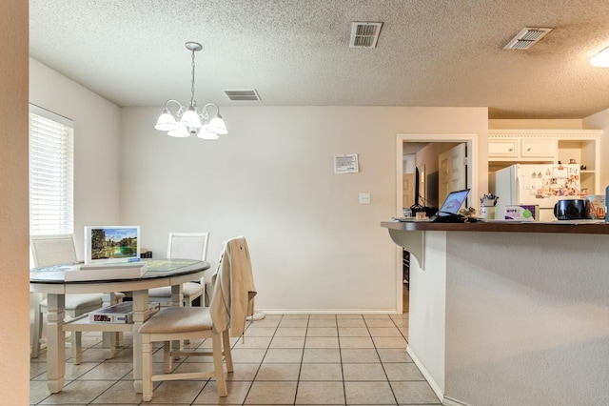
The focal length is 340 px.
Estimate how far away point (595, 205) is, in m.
1.957
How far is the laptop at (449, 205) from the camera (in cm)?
188.6
